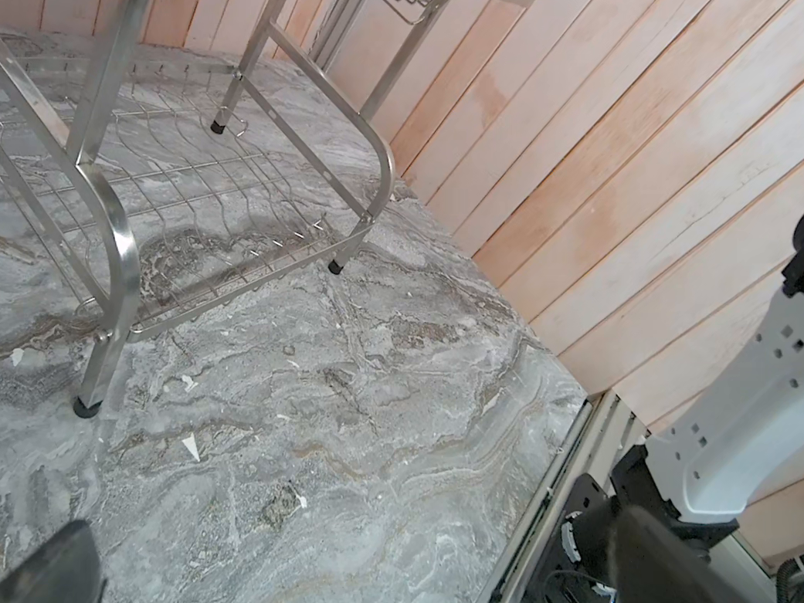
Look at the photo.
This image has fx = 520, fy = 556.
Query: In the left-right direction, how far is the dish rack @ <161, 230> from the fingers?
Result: left by 18.3 centimetres
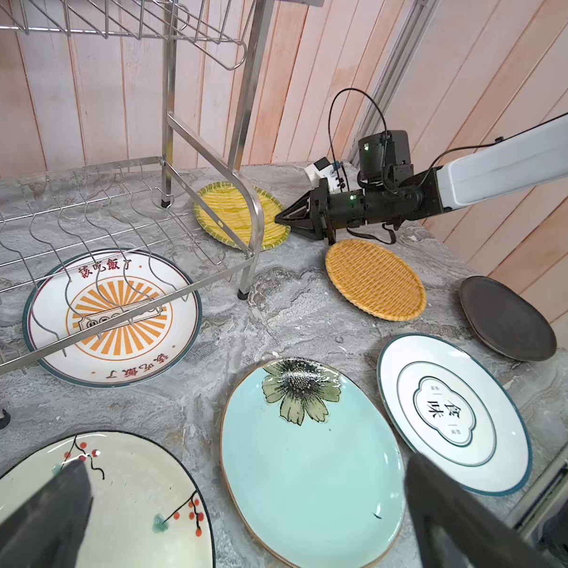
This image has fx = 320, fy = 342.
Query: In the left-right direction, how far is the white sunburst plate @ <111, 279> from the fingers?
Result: left by 18.6 centimetres
